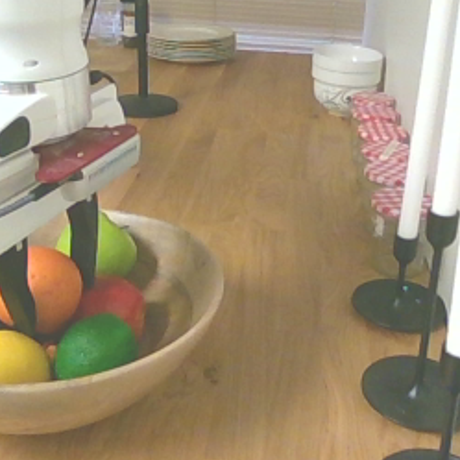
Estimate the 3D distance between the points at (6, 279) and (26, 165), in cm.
9.4
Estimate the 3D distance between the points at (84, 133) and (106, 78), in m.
0.059
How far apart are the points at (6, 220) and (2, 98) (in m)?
0.090
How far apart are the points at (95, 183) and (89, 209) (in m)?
0.027
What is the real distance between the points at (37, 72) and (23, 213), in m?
0.111
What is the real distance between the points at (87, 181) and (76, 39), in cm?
13.5
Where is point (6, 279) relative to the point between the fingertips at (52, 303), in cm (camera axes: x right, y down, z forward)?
-1.7, -3.4, -6.7
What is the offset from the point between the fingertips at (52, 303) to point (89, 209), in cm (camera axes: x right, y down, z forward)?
3.2, -8.1, 0.2
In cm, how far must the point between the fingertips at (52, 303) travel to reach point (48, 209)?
10.6
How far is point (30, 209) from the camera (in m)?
0.543
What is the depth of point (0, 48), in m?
0.491
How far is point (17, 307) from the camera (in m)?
0.567
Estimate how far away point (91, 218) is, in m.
0.627
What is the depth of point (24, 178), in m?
0.535
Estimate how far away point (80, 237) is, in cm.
62.6
